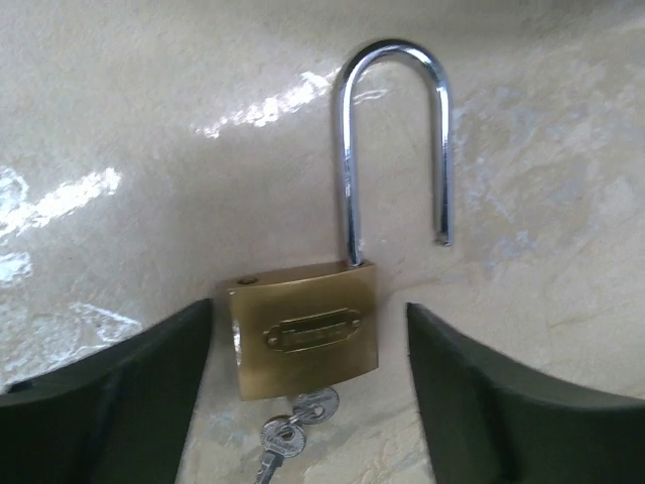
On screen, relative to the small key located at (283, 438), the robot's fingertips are higher.
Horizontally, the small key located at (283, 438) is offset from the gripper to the left.
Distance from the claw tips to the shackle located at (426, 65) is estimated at 10.3 centimeters.
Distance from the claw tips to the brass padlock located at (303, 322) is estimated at 0.6 centimeters.
